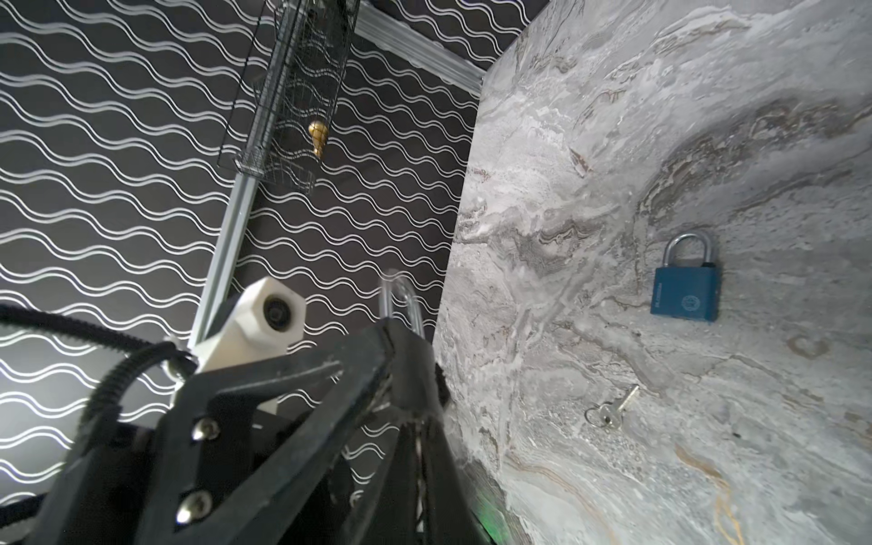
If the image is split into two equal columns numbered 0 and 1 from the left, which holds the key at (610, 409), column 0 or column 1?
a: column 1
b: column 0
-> a
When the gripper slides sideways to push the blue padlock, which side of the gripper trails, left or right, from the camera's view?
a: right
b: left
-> b
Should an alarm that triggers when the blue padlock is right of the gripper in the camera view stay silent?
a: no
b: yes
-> a
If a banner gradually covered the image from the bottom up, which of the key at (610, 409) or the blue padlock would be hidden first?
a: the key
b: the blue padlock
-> a
